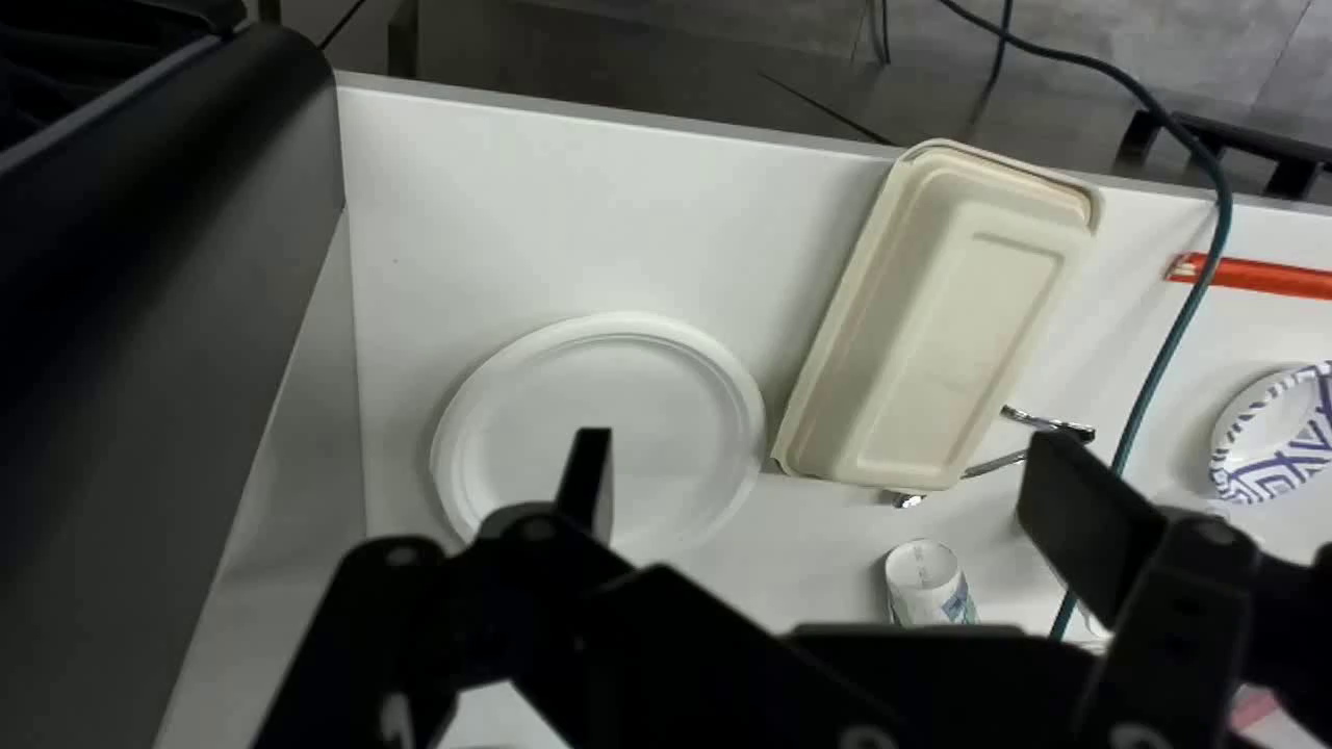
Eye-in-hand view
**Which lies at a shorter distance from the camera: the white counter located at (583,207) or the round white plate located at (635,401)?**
It's the white counter.

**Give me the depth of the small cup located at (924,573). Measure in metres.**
About 0.648 metres from the camera.

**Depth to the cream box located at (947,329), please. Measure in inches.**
18.0 inches from the camera.

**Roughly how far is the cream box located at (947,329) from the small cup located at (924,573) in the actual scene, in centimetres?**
I'd say 27.8 centimetres.

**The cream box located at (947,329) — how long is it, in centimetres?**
Around 21.8 centimetres, longest side.

